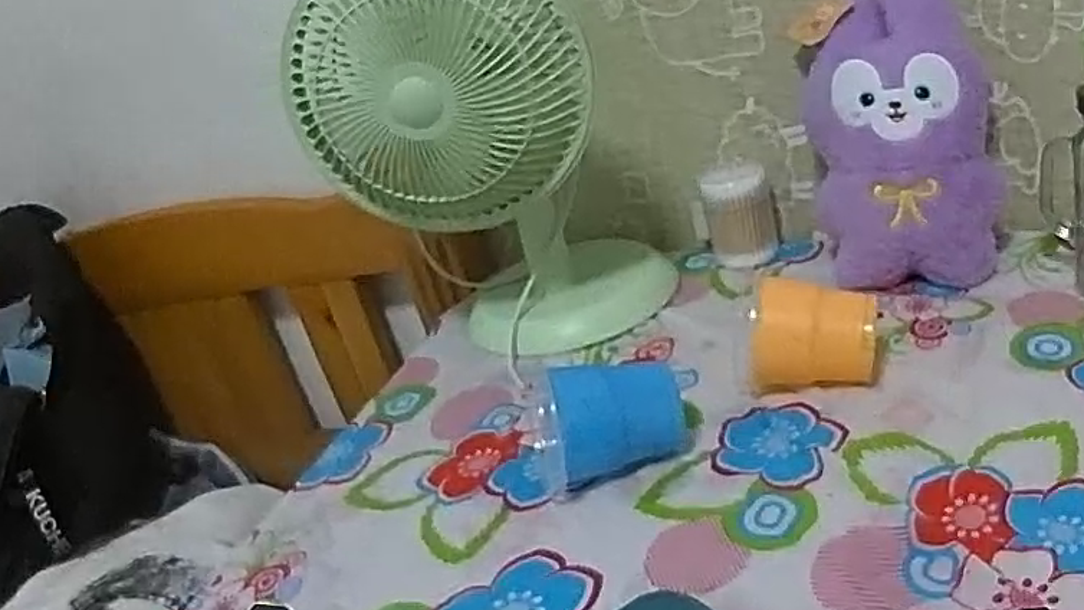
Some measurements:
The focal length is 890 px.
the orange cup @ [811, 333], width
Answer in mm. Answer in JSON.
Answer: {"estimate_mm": 73}
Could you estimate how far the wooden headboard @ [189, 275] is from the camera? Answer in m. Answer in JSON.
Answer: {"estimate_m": 0.915}
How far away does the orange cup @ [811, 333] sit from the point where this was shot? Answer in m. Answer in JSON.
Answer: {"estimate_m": 0.505}
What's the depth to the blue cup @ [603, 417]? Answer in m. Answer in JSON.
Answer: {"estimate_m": 0.473}
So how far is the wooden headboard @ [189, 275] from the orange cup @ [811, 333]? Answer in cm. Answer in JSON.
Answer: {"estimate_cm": 75.0}
